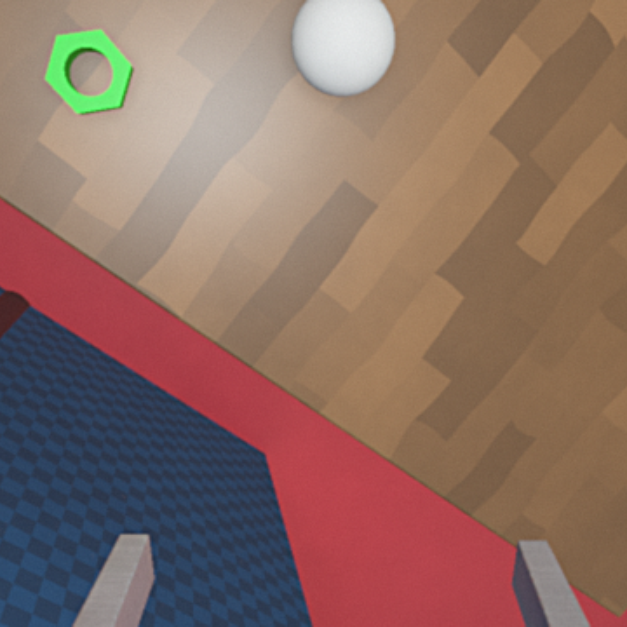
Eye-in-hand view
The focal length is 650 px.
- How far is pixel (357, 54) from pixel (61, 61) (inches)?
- Approximately 6 inches.
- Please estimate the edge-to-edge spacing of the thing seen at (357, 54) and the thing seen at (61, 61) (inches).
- Approximately 3 inches.
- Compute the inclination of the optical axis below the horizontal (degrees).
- Approximately 72°.
